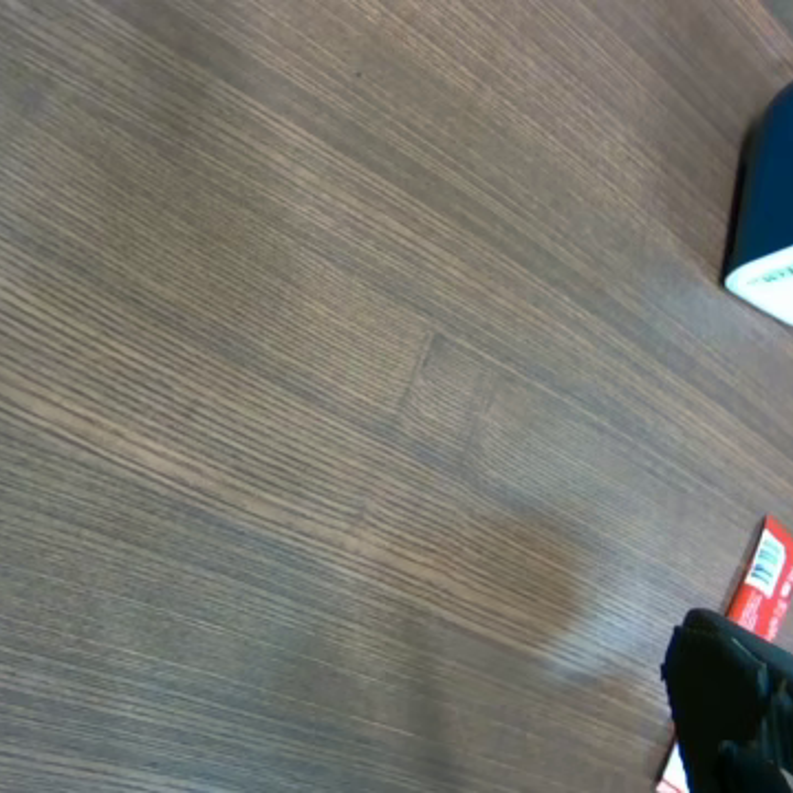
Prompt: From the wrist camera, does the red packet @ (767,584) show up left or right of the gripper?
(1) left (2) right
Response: 2

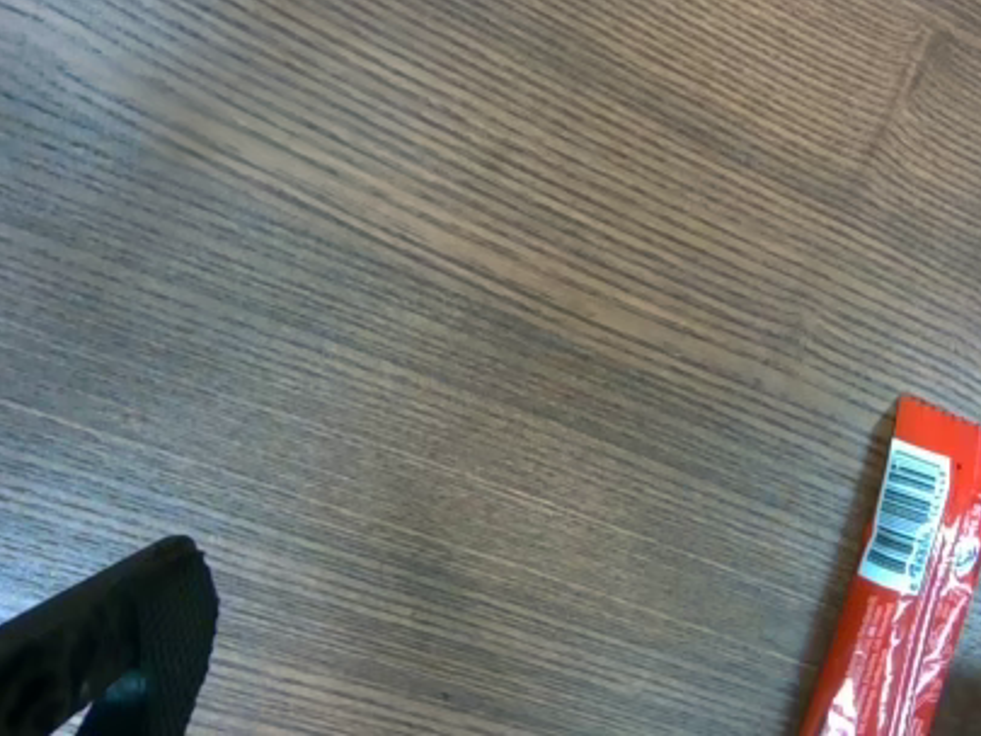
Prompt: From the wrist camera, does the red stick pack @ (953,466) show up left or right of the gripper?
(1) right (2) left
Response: 1

